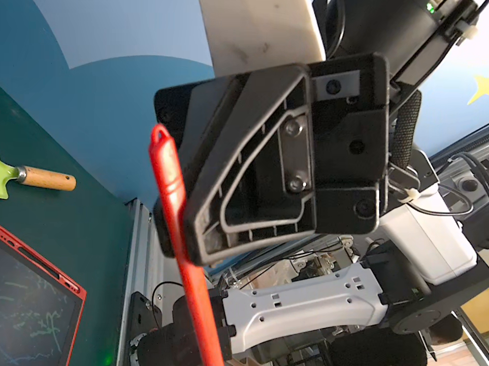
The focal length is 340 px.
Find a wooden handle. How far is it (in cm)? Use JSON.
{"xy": [40, 178], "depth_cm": 44.6}
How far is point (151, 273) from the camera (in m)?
0.603
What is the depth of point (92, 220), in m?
0.531
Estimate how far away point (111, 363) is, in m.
0.432
